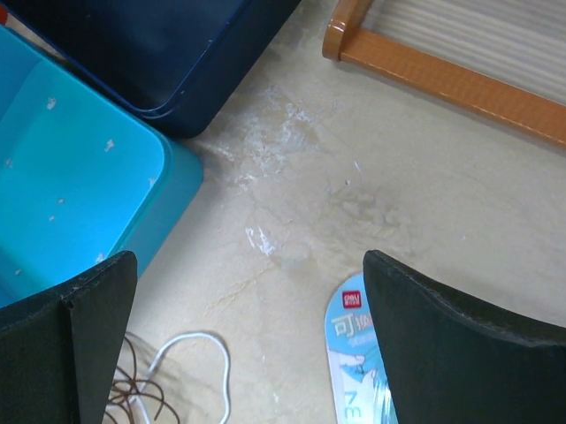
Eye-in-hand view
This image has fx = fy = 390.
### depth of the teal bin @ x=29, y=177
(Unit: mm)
301

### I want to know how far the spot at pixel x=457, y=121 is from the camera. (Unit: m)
0.258

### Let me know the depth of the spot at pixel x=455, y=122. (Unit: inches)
10.2

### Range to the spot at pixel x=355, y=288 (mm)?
258

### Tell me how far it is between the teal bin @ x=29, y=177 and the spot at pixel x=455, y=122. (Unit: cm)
32.5

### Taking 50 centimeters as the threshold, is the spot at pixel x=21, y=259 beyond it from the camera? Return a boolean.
false

